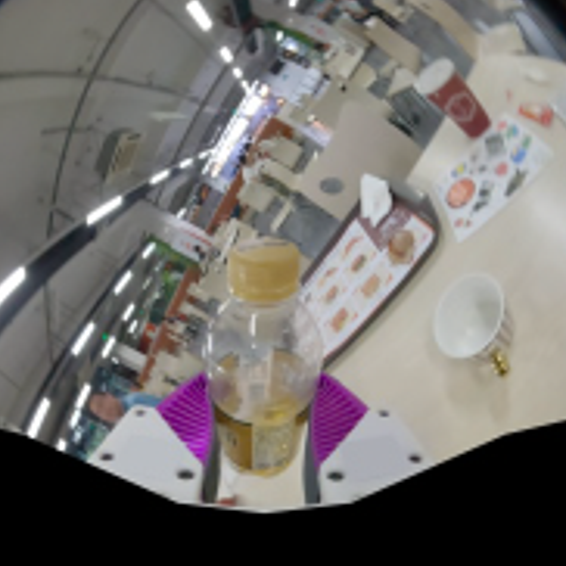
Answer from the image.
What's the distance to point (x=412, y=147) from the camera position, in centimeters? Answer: 66 centimeters.
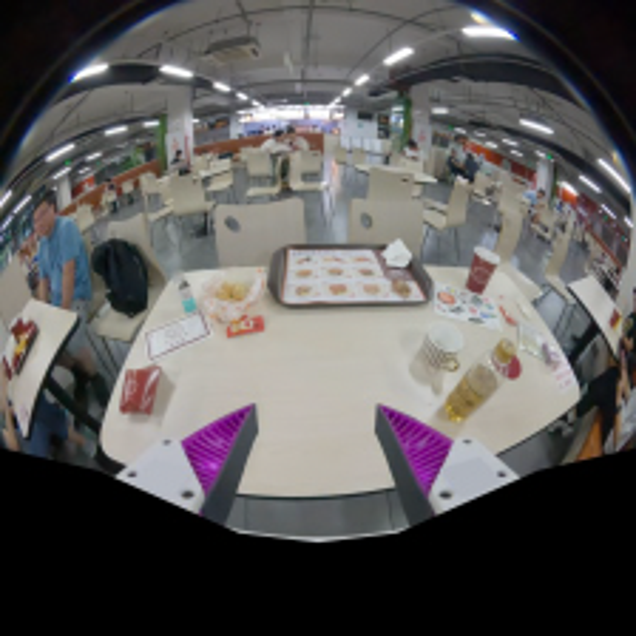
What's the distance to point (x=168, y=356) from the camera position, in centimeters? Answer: 43 centimeters.
